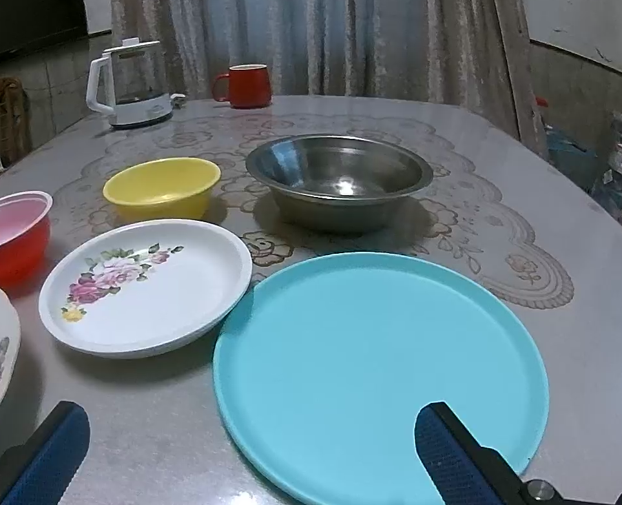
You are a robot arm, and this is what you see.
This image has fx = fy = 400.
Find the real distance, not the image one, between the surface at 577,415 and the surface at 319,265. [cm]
Around 21.5 cm.
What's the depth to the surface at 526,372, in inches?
8.6 in from the camera.
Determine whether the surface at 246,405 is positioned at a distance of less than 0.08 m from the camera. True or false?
False
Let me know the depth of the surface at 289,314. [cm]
About 26.0 cm from the camera.
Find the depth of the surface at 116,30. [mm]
About 1606 mm from the camera.
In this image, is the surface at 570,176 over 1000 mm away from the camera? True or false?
True
